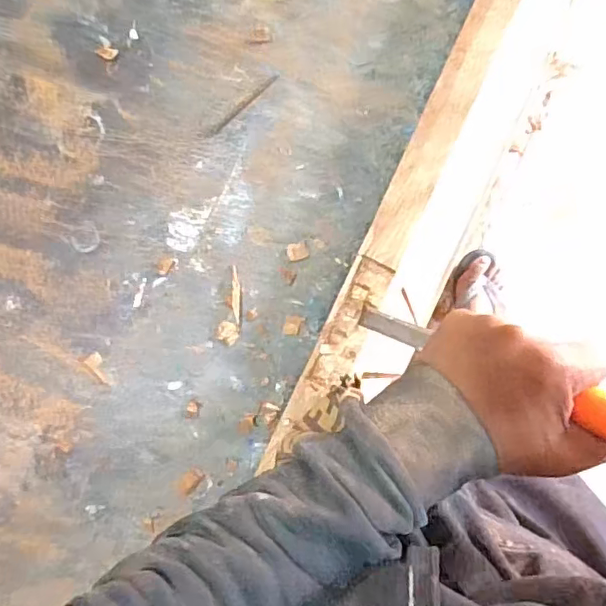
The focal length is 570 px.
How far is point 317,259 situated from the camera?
47.8 cm

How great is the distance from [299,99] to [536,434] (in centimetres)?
33.0

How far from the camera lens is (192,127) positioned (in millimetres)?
497

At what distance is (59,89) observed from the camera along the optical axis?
51.5 centimetres

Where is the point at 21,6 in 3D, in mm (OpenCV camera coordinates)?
(-261, -275, 526)

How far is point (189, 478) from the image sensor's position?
0.475m

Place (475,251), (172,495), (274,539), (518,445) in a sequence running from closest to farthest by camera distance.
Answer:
(274,539)
(518,445)
(172,495)
(475,251)

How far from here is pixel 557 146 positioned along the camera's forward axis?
1.320 metres

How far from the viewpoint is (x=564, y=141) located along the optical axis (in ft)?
4.282

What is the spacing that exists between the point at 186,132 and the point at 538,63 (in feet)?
3.503

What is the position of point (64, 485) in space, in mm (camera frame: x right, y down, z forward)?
(-207, 158, 491)

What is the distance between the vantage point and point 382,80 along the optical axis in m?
0.483

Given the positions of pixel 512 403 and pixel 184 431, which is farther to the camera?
pixel 184 431

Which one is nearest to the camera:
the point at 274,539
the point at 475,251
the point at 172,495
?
the point at 274,539

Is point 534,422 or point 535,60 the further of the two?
point 535,60

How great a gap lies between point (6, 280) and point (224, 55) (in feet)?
0.916

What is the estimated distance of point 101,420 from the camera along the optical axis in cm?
48.9

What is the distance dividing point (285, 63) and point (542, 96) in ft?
3.248

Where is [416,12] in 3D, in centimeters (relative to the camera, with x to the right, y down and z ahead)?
(9.7, -24.8, 48.5)

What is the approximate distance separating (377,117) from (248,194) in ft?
0.417

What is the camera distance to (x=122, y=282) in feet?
1.628

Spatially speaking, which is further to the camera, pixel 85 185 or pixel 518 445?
pixel 85 185

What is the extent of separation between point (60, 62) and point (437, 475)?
47.8cm
